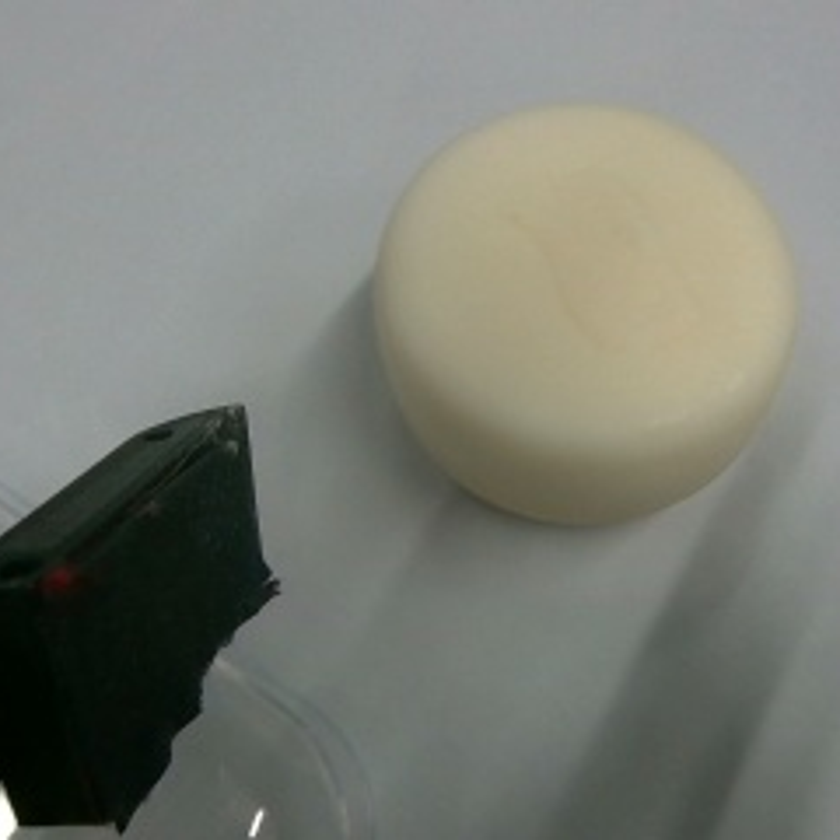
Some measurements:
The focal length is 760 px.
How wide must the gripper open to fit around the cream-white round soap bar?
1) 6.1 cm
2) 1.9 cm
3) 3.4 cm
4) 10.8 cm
1)

